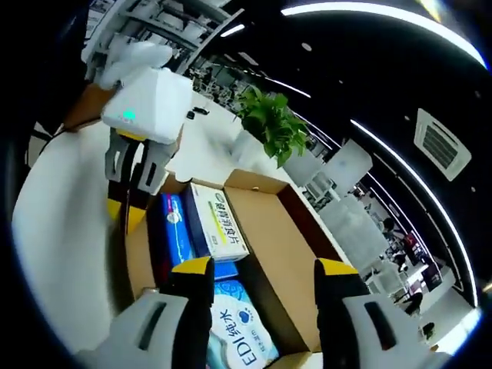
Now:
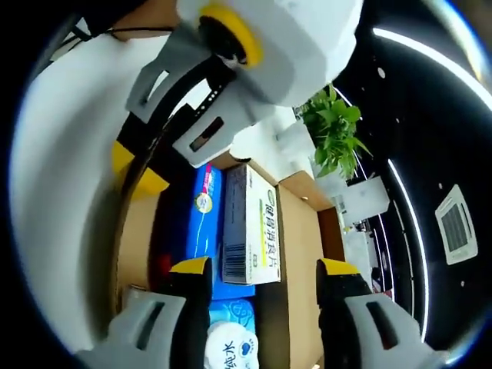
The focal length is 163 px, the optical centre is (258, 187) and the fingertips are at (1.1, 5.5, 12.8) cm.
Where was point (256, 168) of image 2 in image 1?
[199, 183]
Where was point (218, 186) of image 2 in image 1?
[179, 204]
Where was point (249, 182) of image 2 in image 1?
[195, 193]
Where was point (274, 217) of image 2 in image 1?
[226, 209]
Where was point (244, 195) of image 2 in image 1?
[194, 203]
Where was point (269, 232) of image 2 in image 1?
[224, 220]
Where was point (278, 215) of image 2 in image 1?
[230, 207]
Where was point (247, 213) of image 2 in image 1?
[199, 213]
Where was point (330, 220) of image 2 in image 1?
[291, 196]
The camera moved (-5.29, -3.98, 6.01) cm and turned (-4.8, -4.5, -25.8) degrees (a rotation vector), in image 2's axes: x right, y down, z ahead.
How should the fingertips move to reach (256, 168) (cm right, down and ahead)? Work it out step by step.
Match in image 1: (199, 183)
Lens distortion: too large to triangulate
Depth ≈ 18.2 cm
Right of the camera = (x - centre x) · depth / focal length = (256 - 258) · 18.2 / 163 = -0.2 cm
Down from the camera = (y - centre y) · depth / focal length = (168 - 187) · 18.2 / 163 = -2.1 cm
From the fingertips = (right, down, depth) - fingertips = (-0.2, -2.1, 18.2) - (1.1, 5.5, 12.8) = (-1.3, -7.6, 5.4) cm
Would closing now pinch that exact spot? no
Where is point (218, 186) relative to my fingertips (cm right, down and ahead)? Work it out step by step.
Match in image 1: (179, 204)
Lens distortion: small
Corrected for the turn = (179, 204) rotated by (4.8, 4.5, 25.8) degrees = (197, 158)
Parallax in y = 158 - 186 = -28 px
Pixels from centre = 158 - 187 = -29 px
Depth = (focal length · move down - pixels from centre · move ahead) / parallax = (163 · (-3.98) - (-29) · 6.01) / (-28) = (-648.74 - (-174.29)) / (-28) = -474.45 / (-28) = 16.9 cm
Right of the camera = (x - centre x) · depth / focal length = (218 - 258) · 16.9 / 163 = -4.1 cm
Down from the camera = (y - centre y) · depth / focal length = (186 - 187) · 16.9 / 163 = -0.1 cm
From the fingertips = (right, down, depth) - fingertips = (-4.1, -0.1, 16.9) - (1.1, 5.5, 12.8) = (-5.2, -5.6, 4.1) cm
Would closing now pinch that exact spot? no
